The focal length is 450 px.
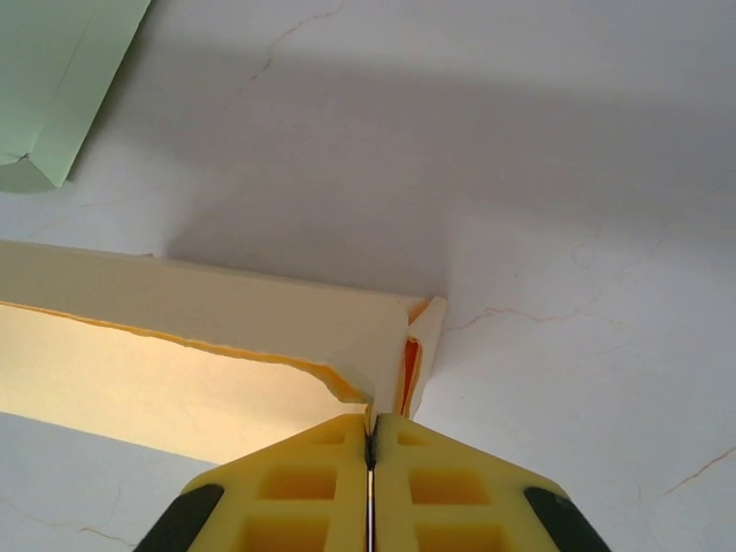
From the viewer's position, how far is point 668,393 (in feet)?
0.60

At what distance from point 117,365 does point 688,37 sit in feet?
0.77

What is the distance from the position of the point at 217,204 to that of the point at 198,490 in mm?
195

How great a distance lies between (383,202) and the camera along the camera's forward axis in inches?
8.41

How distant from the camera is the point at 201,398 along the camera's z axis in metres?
0.11

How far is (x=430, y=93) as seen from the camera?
0.678ft

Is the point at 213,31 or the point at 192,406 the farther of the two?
the point at 213,31

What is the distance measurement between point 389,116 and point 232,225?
0.10 meters

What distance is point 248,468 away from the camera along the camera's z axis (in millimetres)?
68

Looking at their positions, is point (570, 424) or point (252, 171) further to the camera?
point (252, 171)

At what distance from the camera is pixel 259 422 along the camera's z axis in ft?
0.36

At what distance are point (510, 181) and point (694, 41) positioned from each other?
0.09 m

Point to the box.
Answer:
[206, 334]

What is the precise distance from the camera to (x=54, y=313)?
0.363ft

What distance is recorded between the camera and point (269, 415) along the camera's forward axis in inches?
4.22

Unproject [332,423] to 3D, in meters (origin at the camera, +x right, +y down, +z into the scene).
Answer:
(-0.006, 0.028, 0.085)

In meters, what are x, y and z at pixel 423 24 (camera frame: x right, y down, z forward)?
(0.027, -0.116, 0.206)

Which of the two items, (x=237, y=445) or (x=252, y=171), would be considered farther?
(x=252, y=171)
